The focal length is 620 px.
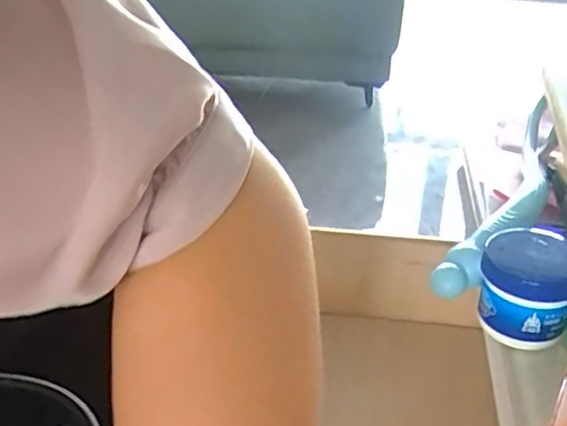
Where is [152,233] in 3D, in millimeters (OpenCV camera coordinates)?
(-42, 7, 206)

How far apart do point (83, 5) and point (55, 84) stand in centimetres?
2.5

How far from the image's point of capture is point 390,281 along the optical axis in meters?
0.626

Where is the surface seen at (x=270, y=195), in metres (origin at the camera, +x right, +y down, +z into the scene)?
(-0.005, -0.006, 0.229)

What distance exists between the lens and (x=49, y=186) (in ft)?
0.584

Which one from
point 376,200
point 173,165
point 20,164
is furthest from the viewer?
point 376,200

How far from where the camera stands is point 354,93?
80.05 inches

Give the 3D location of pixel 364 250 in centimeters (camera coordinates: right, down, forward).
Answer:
(8.1, 3.7, 61.7)

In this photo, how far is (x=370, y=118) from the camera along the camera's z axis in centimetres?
202.1

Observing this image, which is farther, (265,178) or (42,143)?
(265,178)

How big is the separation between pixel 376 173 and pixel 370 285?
940 millimetres

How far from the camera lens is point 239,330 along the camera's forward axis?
0.219 metres

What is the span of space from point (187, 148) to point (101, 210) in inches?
1.54

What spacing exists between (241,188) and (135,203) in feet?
0.155

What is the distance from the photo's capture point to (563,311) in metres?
0.291

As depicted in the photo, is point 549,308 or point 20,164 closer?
point 20,164

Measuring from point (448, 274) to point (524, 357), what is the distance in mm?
57

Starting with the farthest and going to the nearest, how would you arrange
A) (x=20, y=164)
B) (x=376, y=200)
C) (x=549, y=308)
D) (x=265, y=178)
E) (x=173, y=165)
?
(x=376, y=200)
(x=549, y=308)
(x=265, y=178)
(x=173, y=165)
(x=20, y=164)

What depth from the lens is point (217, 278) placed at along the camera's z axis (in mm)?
221

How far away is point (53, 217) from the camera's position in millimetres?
180

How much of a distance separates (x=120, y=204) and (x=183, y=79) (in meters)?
0.042

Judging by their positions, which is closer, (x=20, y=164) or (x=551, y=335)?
(x=20, y=164)

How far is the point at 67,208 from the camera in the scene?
0.586 ft
